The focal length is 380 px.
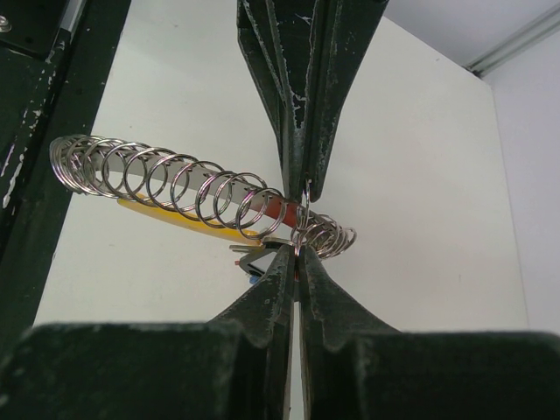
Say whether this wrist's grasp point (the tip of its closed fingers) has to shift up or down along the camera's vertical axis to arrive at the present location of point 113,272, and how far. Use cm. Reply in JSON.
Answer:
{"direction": "down", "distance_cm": 3.7}

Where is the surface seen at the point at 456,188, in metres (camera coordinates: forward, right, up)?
(0.625, 0.301, 0.037)

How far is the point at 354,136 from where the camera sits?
0.534 m

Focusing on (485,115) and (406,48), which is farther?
(485,115)

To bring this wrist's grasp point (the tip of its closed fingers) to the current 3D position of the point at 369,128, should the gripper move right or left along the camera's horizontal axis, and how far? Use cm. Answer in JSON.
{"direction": "right", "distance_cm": 12.8}

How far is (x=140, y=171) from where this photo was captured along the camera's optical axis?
14.0 centimetres

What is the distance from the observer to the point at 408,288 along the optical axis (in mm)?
502

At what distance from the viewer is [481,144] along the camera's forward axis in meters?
0.707

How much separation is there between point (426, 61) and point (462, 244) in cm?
35.1

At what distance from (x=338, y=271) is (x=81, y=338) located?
43.1cm

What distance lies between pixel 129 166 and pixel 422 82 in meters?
0.648

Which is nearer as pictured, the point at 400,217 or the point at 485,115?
the point at 400,217

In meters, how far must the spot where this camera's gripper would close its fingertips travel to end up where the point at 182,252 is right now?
0.241

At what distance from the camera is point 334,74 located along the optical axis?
0.405 feet

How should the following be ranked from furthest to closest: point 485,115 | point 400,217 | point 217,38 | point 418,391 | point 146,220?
point 485,115 > point 400,217 > point 217,38 > point 146,220 > point 418,391

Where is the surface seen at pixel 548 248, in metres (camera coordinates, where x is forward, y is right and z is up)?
(0.623, 0.465, -0.066)

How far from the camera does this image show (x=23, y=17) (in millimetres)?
349

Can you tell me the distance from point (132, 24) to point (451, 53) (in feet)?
2.274

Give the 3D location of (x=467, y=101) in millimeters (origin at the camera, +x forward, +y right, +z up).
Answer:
(730, 376, 218)

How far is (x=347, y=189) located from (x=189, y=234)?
0.223m

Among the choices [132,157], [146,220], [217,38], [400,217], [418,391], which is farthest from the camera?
[400,217]

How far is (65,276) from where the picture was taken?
31.4 cm

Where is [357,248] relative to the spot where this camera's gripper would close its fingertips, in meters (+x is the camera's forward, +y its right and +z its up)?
(0.328, 0.093, -0.033)

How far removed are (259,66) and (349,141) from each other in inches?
15.12

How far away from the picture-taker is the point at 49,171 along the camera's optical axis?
335mm

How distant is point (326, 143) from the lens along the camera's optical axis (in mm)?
137
